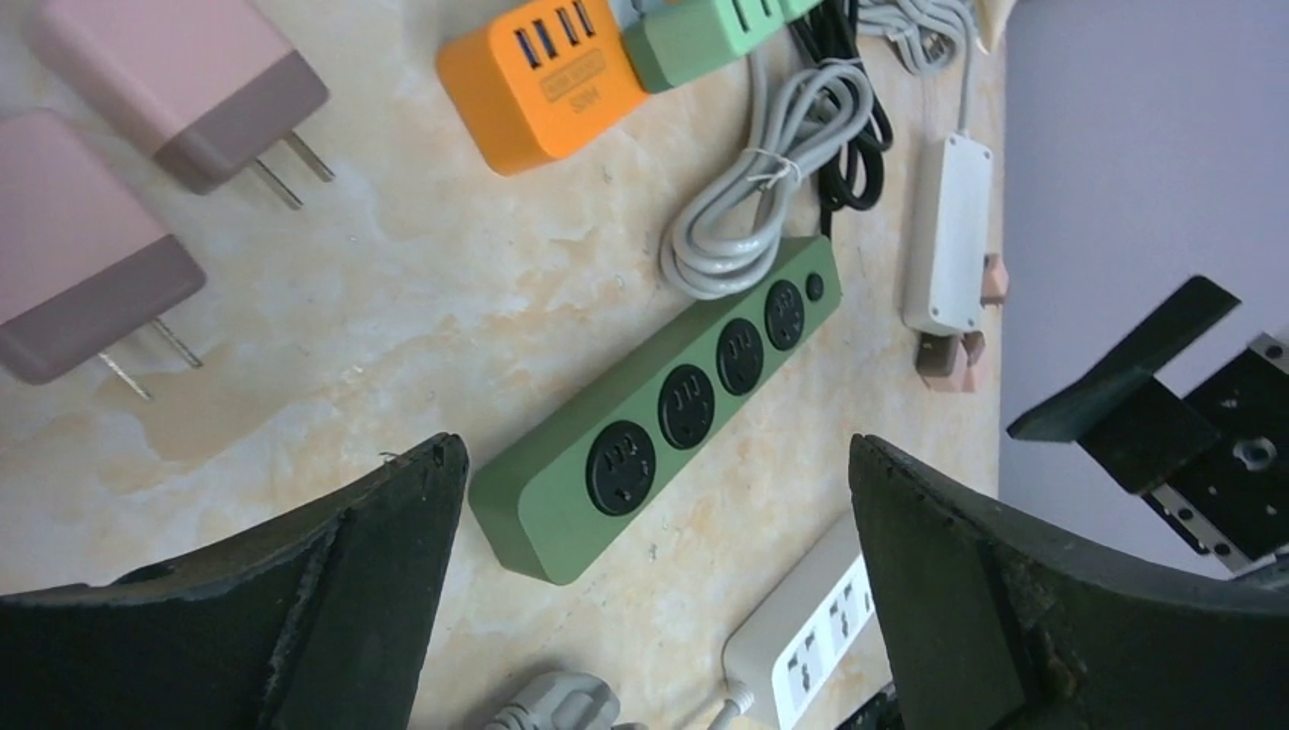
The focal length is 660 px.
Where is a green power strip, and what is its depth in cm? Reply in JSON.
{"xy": [566, 487], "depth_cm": 23.4}
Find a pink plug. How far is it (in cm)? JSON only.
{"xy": [186, 67], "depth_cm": 14.9}
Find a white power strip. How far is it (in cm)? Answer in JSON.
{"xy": [785, 650], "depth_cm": 34.4}
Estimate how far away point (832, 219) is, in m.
0.439
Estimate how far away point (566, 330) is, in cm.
27.0
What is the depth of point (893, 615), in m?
0.120
